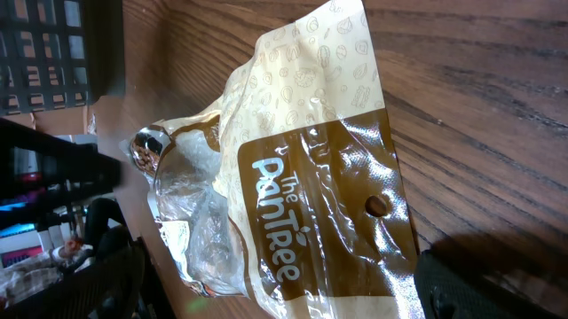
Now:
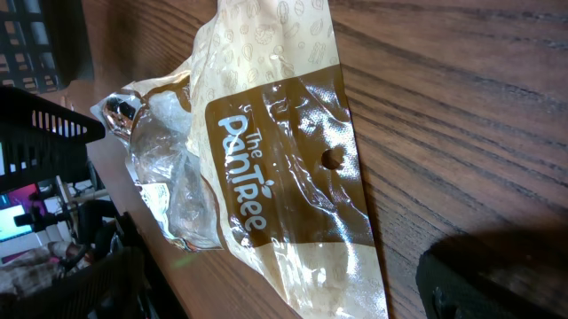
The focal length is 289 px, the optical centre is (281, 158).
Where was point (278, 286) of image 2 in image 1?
out of view
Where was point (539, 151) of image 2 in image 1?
out of view
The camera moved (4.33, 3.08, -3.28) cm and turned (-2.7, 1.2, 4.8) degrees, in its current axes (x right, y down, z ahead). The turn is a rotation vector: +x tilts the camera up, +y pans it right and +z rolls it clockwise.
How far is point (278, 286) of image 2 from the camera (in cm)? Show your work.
Same point in image 1: out of view, so can't triangulate
Depth ≈ 13.6 cm
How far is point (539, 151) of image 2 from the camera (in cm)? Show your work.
Same point in image 1: out of view, so can't triangulate
Depth ≈ 6.8 cm
